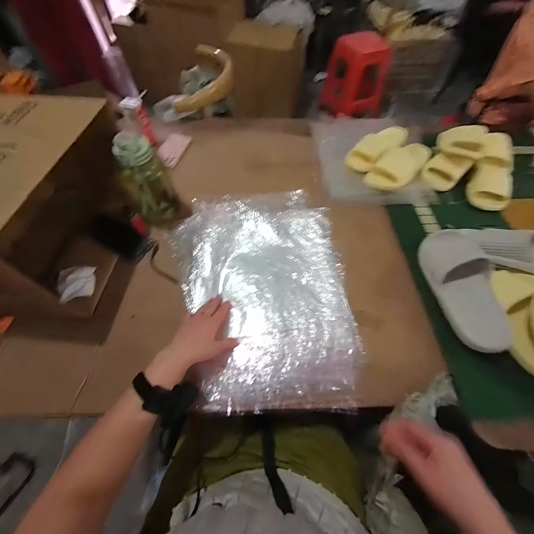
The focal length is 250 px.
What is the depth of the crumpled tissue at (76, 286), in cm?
56.3
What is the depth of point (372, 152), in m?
0.784
